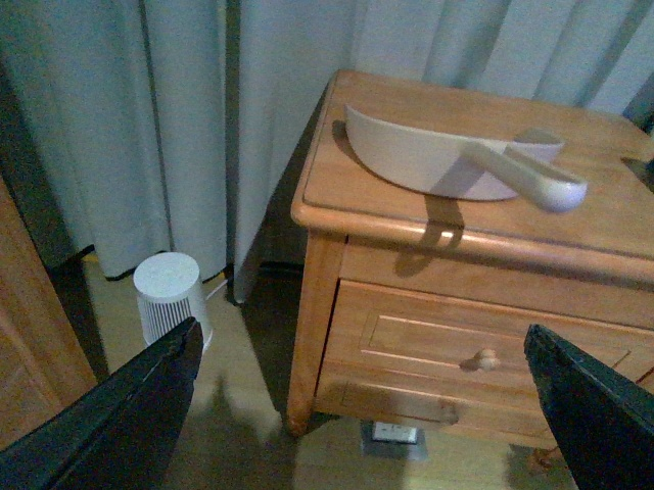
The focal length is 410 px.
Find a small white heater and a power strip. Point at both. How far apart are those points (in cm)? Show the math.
Small white heater: at (172, 298), depth: about 66.0 cm
Power strip: at (393, 434), depth: about 70.0 cm
Difference in the image plane: about 43.8 cm
Depth difference = 70.0 - 66.0 = 4.0 cm
Distance = sqrt(difference in the image plane^2 + depth difference^2) = sqrt(43.8^2 + 4.0^2) = 44.0 cm
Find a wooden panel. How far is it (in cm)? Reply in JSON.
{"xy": [32, 358], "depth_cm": 39.3}
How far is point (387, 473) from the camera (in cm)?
66.0
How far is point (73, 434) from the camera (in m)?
0.064
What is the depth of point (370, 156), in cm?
39.2
